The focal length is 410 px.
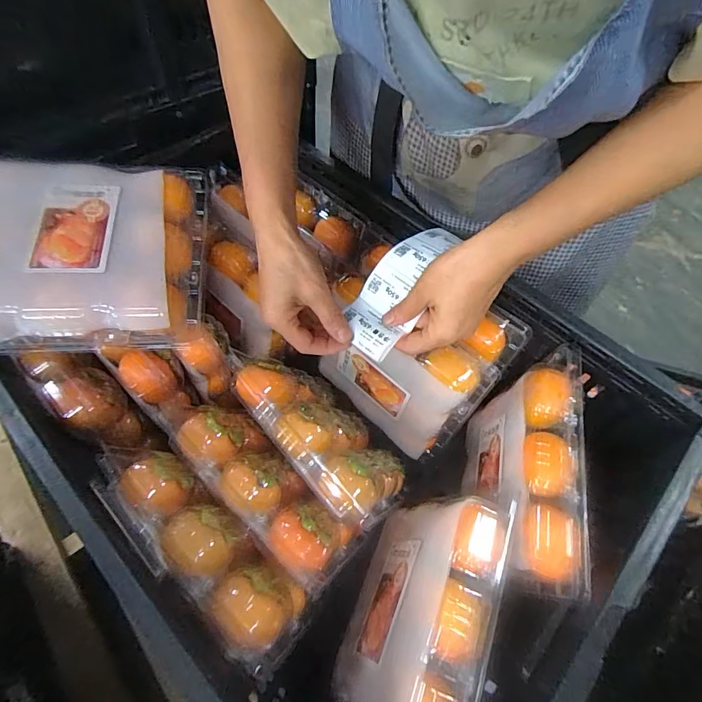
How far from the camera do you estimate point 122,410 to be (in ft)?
1.250

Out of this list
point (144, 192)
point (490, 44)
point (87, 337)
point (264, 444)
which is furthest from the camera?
point (264, 444)

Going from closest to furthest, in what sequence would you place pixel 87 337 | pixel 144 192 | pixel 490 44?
pixel 490 44
pixel 87 337
pixel 144 192

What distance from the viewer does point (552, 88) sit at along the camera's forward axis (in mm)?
201

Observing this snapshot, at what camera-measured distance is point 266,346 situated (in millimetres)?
478

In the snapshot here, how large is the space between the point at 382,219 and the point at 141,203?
23.9 centimetres

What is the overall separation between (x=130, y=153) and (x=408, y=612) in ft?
1.764

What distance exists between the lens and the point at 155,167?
1.332 ft

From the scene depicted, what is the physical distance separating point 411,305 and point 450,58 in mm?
171

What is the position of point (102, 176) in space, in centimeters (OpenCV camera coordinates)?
(-23.0, -16.1, 37.9)

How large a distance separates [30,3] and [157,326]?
12.19 inches

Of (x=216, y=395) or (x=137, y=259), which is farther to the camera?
(x=216, y=395)

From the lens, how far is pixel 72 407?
349 millimetres

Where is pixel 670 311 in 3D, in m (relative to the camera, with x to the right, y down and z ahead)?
(1.126, -0.139, 1.444)

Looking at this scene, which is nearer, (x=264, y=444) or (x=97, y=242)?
(x=97, y=242)

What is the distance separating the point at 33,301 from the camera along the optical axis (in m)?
0.322

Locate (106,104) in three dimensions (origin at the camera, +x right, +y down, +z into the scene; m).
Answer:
(-0.258, -0.260, 0.433)

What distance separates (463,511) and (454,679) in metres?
0.109

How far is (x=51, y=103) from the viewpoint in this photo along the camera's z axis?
1.317ft

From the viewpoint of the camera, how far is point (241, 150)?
34.0 cm

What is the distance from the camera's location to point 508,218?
0.294 metres

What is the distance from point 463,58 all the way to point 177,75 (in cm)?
37.3

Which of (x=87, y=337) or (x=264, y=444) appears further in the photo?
(x=264, y=444)
